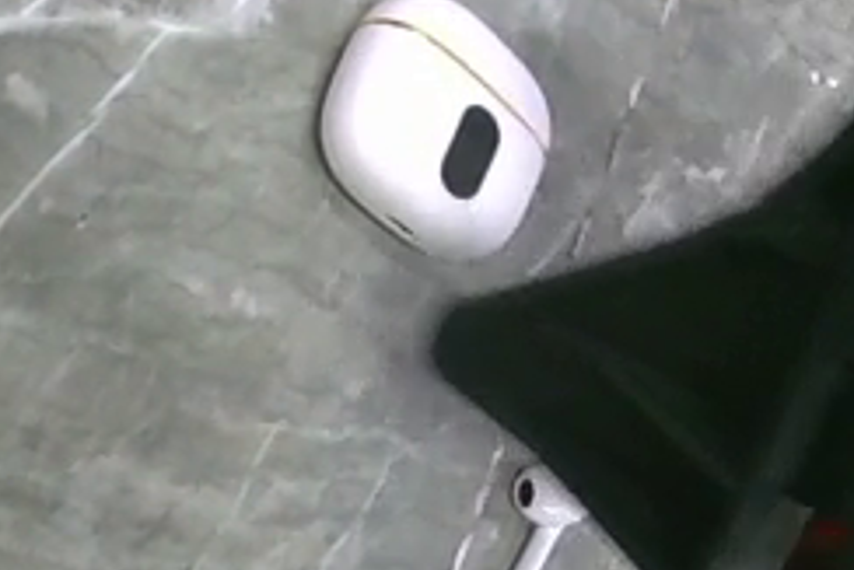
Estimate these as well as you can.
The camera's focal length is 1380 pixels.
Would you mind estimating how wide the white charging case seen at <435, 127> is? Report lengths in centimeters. Probably around 5.0 cm.
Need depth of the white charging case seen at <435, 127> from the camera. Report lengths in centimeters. It's about 26.9 cm away.
